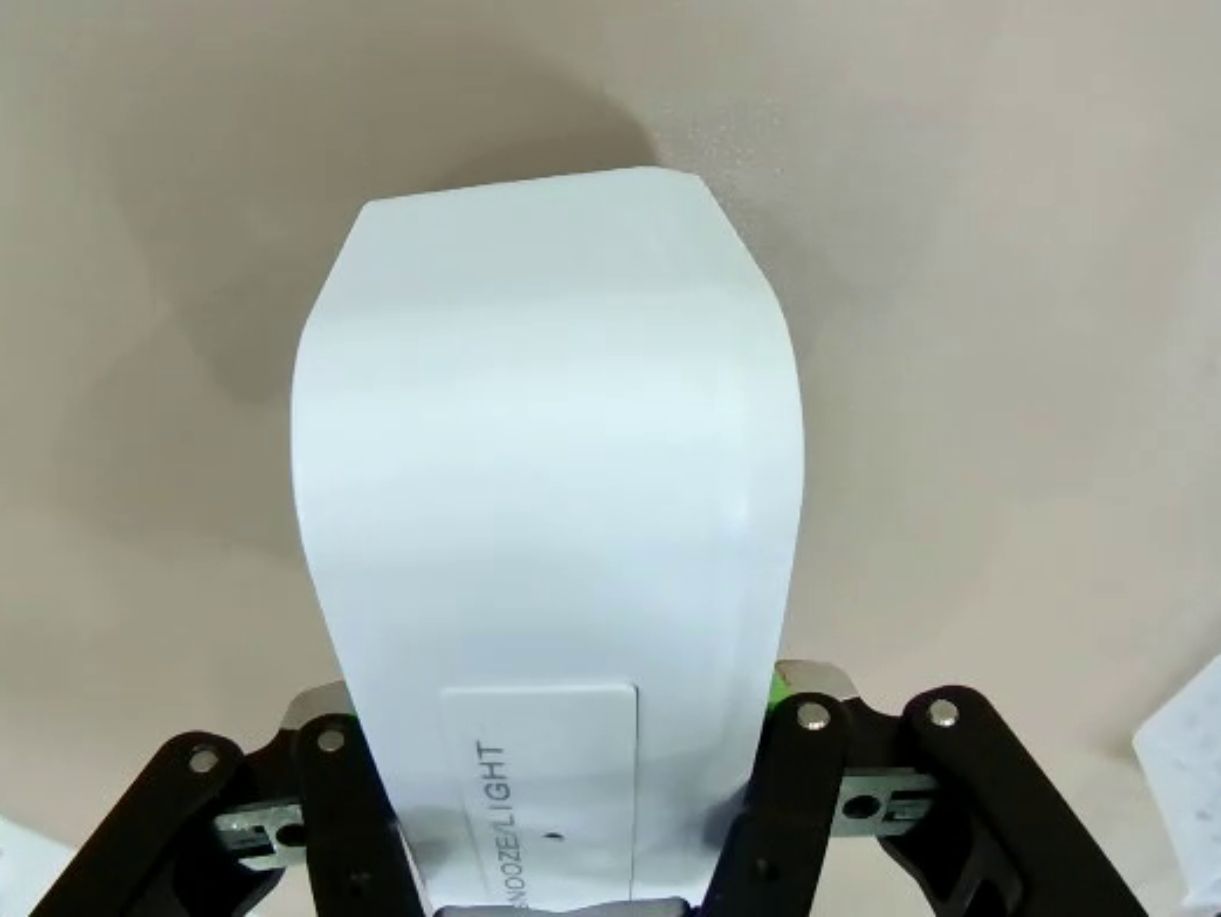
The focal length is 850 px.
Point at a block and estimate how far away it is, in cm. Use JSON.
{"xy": [550, 476], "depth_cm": 7.3}
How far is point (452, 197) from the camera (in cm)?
10.4
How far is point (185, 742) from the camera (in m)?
0.10
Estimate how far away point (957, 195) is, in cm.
13.4
